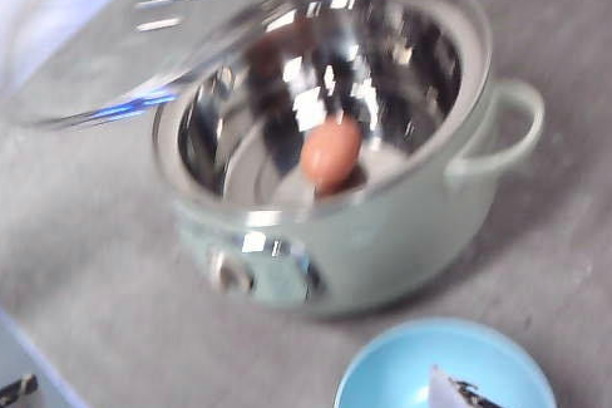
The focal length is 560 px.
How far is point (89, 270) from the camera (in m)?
0.568
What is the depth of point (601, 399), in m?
0.350
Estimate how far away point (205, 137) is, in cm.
45.9
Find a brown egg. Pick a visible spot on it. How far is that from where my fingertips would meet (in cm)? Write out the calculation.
Where the fingertips would meet: at (241, 391), depth ≈ 13.4 cm
Brown egg: at (330, 148), depth ≈ 41.8 cm
Forward = object depth − fingertip depth = 41.8 − 13.4 = 28.4 cm
Right of the fingertips ≈ 6.5 cm
Down from the fingertips ≈ -12.4 cm
Distance = √(forward² + right² + down²) = √(28.4² + 6.5² + (-12.4)²) = 31.7 cm
